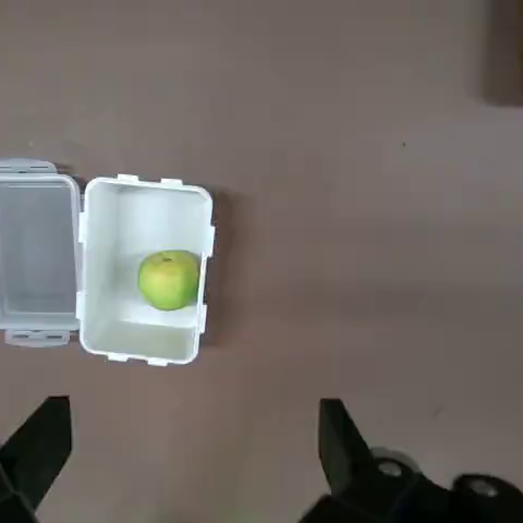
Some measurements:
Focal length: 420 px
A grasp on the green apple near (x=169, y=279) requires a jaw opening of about seven centimetres.
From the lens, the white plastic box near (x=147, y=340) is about fifty-eight centimetres away.
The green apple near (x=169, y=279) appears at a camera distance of fifty centimetres.
